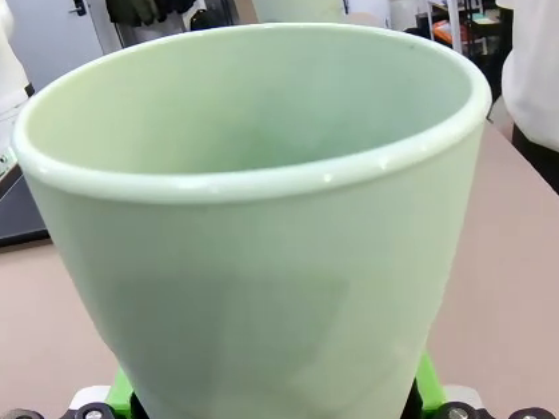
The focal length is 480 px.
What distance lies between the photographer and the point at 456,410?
9.4 cm

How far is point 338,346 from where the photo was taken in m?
0.07

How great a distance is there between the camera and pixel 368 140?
110 millimetres

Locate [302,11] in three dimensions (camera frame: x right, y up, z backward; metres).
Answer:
(0.021, 0.179, -0.415)

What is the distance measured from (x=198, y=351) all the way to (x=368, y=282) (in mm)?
26

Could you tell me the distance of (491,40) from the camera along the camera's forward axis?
2.74m

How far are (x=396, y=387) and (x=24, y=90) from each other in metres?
1.00

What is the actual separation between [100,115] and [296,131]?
48 mm

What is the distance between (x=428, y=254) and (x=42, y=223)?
0.44 m

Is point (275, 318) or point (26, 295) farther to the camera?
point (26, 295)

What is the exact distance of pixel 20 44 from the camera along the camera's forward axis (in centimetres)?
374.3

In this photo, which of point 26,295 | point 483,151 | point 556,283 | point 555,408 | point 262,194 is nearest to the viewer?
point 262,194

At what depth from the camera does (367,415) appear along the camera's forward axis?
0.08 meters

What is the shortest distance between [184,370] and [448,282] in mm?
218

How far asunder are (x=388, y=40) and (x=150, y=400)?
0.09 metres

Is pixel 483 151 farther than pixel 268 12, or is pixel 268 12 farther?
pixel 268 12

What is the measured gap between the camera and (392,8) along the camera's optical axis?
4.02m

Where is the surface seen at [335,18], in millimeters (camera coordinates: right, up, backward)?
(54, 181, -434)

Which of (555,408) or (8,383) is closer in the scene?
(555,408)

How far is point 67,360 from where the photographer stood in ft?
0.88

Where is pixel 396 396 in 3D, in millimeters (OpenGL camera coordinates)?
(23, -36, -88)

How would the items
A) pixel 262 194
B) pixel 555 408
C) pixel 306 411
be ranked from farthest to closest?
pixel 555 408, pixel 306 411, pixel 262 194

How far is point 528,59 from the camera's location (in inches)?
19.50
